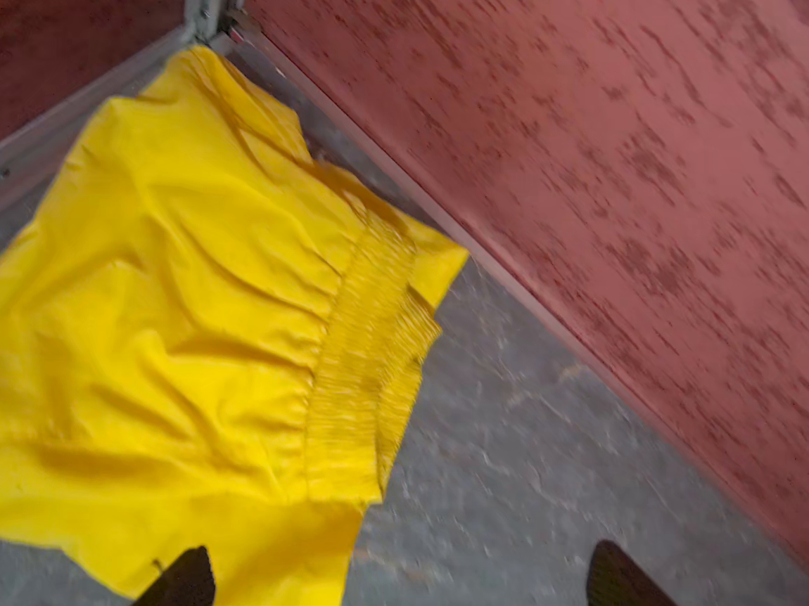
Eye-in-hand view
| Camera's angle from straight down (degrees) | 33° |
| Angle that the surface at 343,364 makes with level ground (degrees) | 13° |
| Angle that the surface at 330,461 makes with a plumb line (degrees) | 60° |
